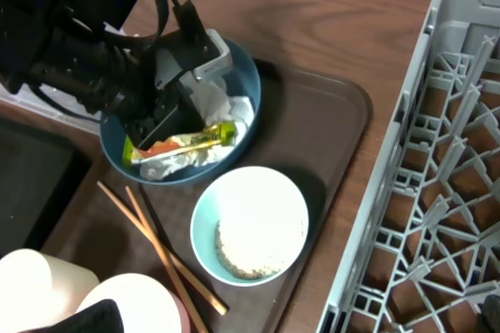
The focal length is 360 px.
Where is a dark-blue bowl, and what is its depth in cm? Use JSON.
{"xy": [243, 77], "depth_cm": 43.4}
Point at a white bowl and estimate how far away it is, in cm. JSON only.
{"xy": [253, 198], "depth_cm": 39.2}
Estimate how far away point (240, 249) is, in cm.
38.0
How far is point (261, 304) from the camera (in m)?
0.372
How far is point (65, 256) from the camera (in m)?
0.435
